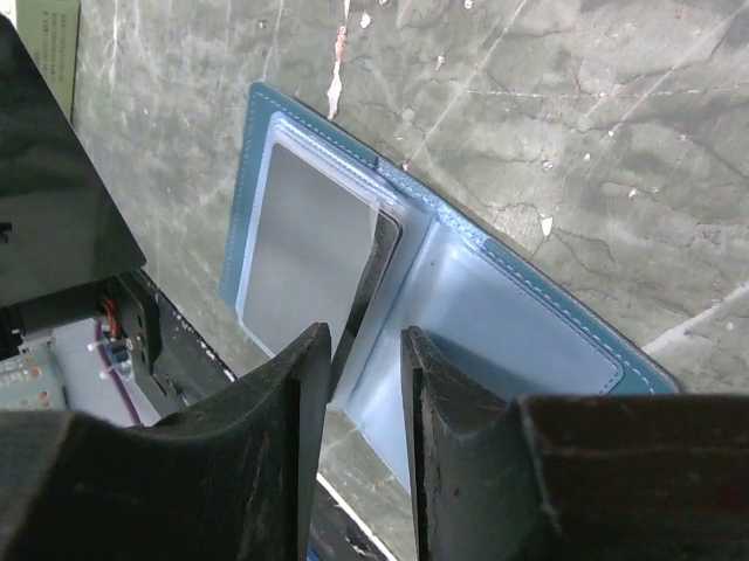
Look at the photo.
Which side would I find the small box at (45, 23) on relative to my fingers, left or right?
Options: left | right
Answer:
left
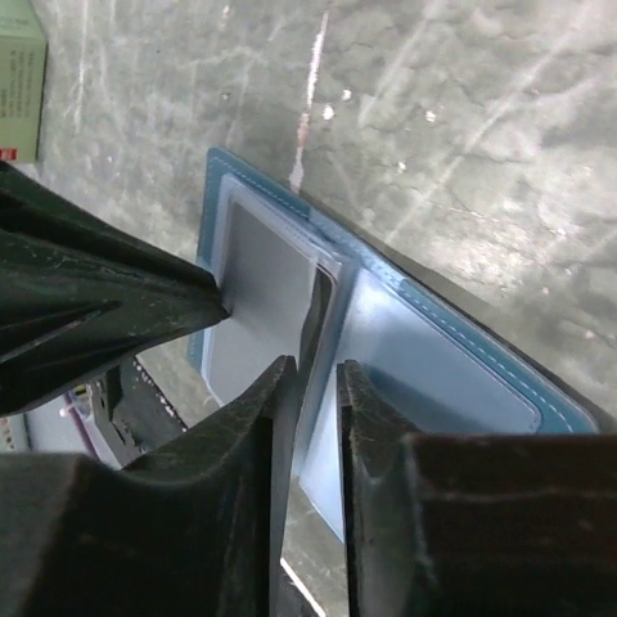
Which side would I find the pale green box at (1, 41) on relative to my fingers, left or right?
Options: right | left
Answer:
left
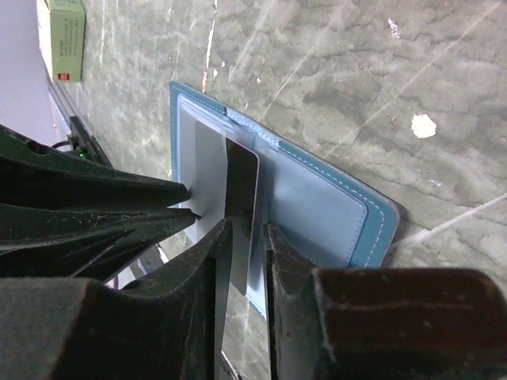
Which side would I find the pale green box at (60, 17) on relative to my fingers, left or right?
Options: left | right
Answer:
left
